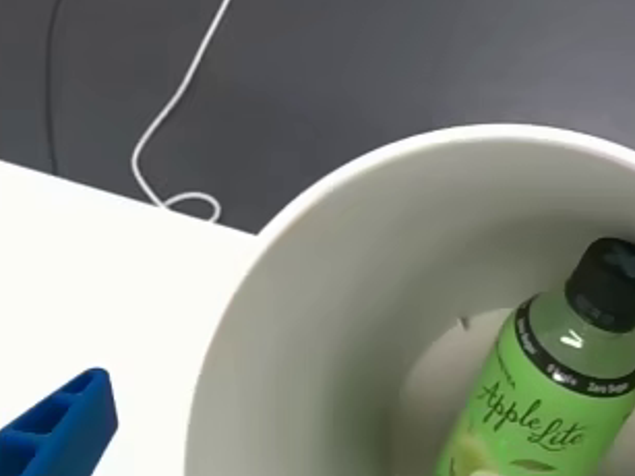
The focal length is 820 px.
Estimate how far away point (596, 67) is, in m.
1.28
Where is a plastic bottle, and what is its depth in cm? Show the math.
Location: (522, 429)
Opposite edges: (472, 390), (604, 454)
Size in the image = sqrt((604 - 472)^2 + (454 - 390)^2) = 147 px
Real size ≈ 6.0 cm
Distance = focal length * real size / size in the image = 820 * 6.0 / 147 = 33.5 cm
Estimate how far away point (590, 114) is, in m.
1.25
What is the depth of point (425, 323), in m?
0.44
